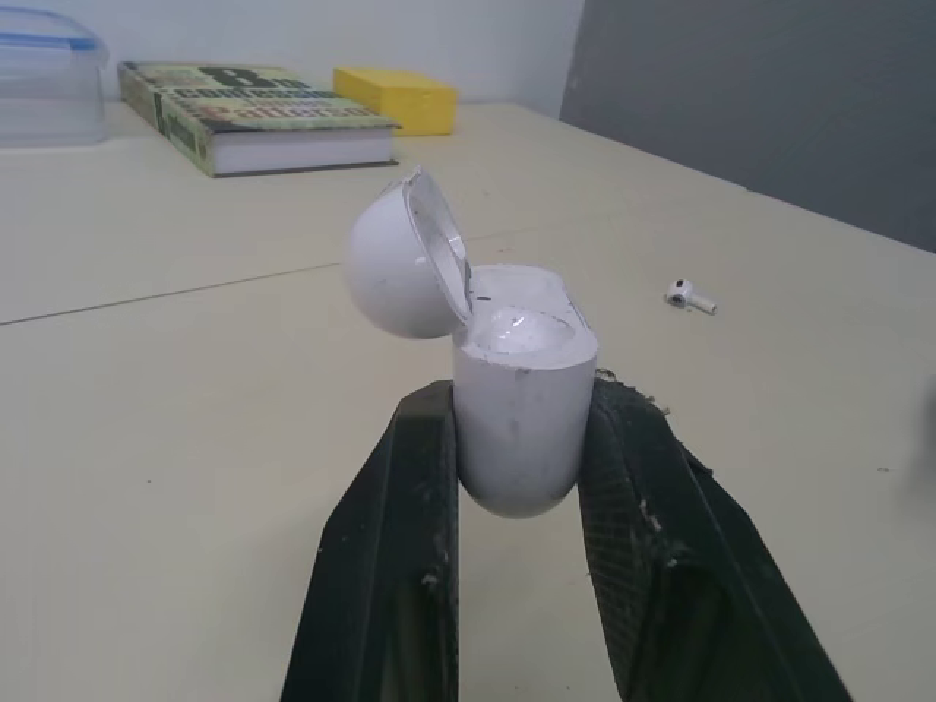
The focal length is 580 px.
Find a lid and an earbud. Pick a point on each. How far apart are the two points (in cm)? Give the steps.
Lid: pixel (407, 271), depth ≈ 7.6 cm
Earbud: pixel (680, 293), depth ≈ 34.7 cm
Difference in the image plane ≈ 13.6 cm
Depth difference = 34.7 - 7.6 = 27.1 cm
Distance = √(difference in the image plane² + depth difference²) = √(13.6² + 27.1²) = 30.3 cm
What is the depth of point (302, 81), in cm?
57.1
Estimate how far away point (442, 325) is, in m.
0.081
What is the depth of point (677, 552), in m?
0.060
